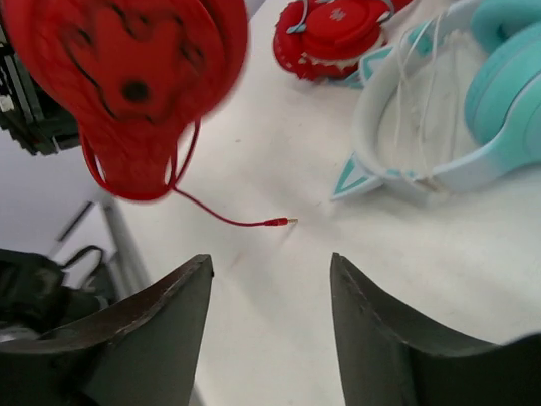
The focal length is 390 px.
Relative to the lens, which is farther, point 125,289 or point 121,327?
point 125,289

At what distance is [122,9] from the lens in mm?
124

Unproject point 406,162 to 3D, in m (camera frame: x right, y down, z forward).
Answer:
(0.117, -0.034, 0.335)

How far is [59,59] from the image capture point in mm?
131

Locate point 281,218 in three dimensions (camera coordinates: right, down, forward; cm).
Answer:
(1.2, 1.6, 40.0)

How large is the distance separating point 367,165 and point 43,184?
61.7 cm

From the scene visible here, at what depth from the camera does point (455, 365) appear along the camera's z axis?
0.145ft

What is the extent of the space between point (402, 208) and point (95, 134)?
239 mm

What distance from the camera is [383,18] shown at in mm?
420

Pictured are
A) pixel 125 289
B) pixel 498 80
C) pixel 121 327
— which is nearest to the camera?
pixel 121 327

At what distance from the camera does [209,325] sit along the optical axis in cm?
39.0

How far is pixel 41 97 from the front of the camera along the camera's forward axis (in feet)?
0.827

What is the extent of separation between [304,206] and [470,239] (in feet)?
0.539

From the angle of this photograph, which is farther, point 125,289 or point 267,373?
point 125,289

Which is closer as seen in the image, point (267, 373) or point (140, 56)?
point (140, 56)

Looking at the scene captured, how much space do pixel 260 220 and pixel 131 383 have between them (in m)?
0.357

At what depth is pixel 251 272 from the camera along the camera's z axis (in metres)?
0.390

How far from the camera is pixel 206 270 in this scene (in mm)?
135

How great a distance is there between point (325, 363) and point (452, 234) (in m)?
0.134

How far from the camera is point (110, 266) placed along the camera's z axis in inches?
23.18

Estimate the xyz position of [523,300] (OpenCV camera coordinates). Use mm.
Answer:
(153, 59, 226)

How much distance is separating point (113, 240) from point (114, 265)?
2.17 inches

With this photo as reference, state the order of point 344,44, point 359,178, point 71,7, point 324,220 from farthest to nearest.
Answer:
point 344,44, point 324,220, point 359,178, point 71,7
